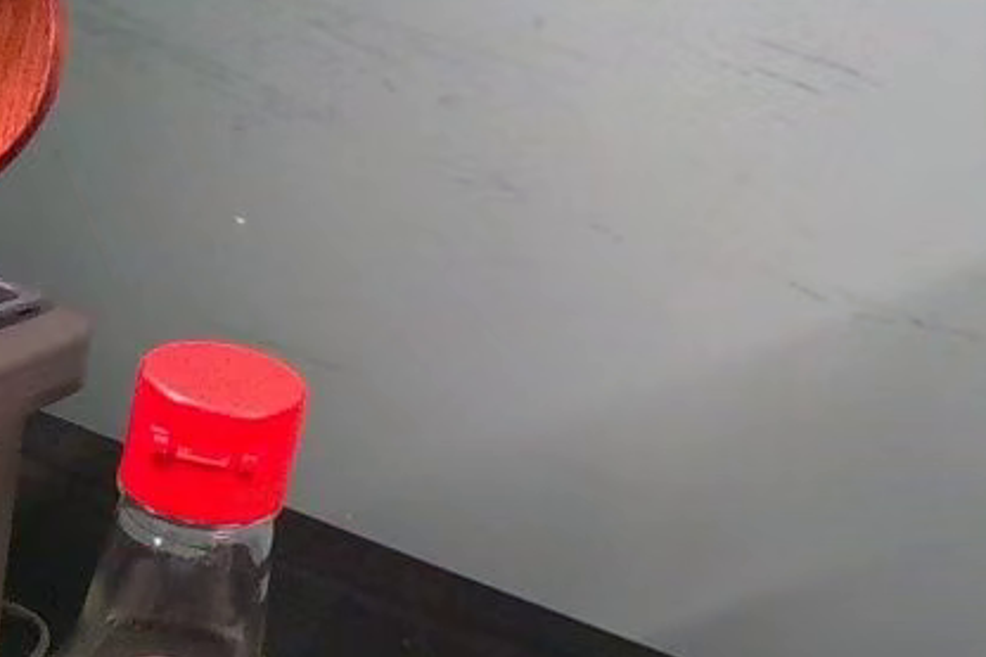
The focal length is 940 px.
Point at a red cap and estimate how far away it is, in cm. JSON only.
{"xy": [216, 413], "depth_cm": 15.4}
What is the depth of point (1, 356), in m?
0.160
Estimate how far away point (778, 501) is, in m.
0.715
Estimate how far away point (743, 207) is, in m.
0.651
